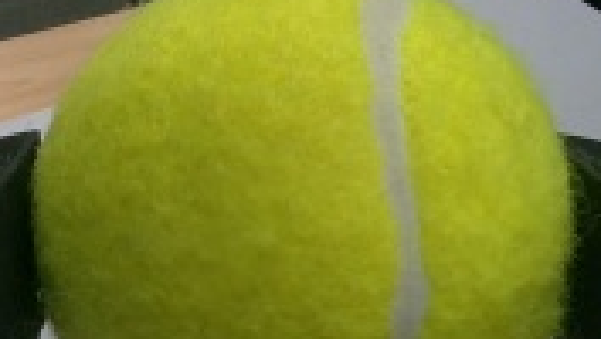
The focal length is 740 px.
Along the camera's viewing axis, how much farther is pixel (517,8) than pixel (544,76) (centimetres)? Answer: ~8.1 centimeters
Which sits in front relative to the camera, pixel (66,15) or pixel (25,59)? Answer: pixel (25,59)
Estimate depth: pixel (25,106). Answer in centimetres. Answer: ~42.3 centimeters
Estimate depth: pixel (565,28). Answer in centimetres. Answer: ~59.3 centimeters
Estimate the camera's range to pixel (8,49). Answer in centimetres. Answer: ~46.5 centimeters
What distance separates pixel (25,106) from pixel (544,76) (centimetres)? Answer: ~34.1 centimeters
